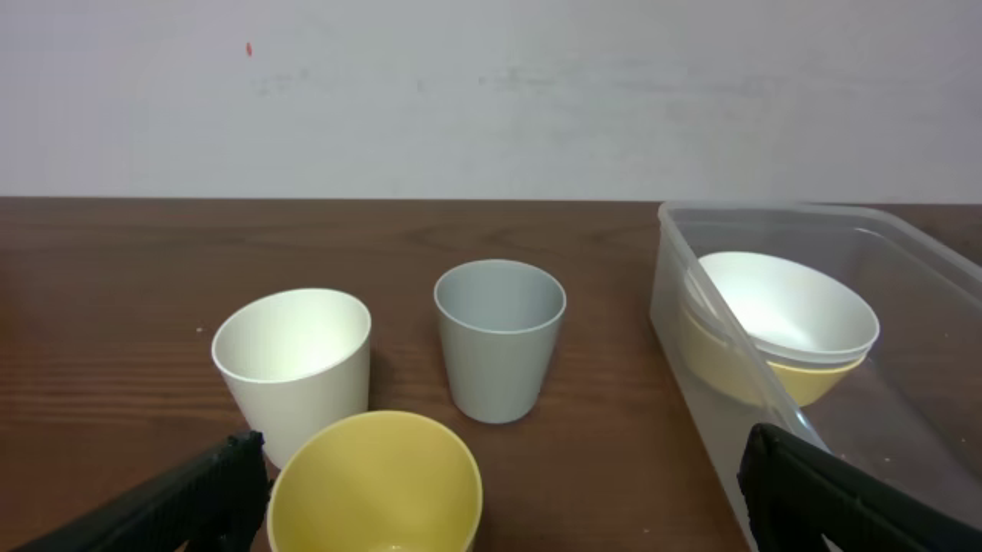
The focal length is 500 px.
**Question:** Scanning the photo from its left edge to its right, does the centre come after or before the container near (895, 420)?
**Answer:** before

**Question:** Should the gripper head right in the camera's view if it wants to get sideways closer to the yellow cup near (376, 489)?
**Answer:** no

